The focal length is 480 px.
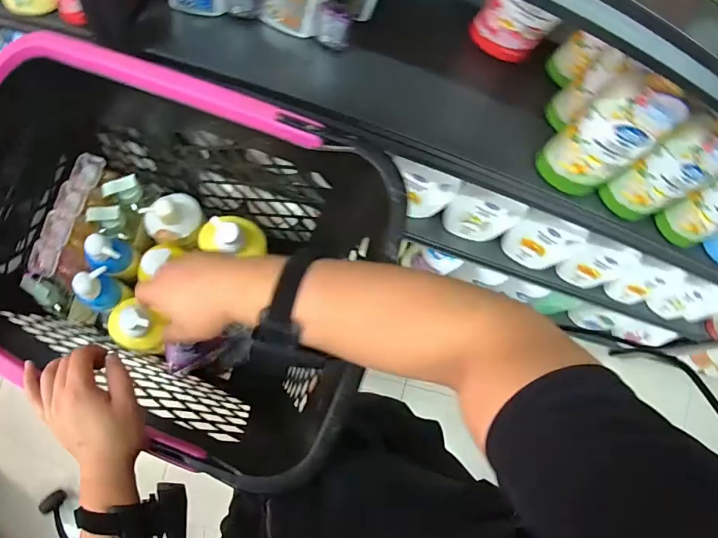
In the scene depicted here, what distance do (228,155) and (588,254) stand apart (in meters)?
0.719

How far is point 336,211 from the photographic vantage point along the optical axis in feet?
2.049

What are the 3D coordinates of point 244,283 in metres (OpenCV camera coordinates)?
(-0.092, 0.012, 0.381)

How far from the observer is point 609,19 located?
1.020ft

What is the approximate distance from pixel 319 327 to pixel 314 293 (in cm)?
2.6

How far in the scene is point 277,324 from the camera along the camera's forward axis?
37.3 centimetres

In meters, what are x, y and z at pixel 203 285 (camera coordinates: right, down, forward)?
(-0.132, 0.016, 0.399)

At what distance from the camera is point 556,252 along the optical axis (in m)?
0.882

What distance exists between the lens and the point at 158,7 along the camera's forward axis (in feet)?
1.939

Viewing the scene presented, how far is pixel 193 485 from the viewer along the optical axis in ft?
1.345

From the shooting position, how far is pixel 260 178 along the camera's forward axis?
3.219 feet

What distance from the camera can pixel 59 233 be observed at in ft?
2.068

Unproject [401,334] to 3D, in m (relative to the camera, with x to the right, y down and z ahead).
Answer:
(0.030, 0.047, 0.342)

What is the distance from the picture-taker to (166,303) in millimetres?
429
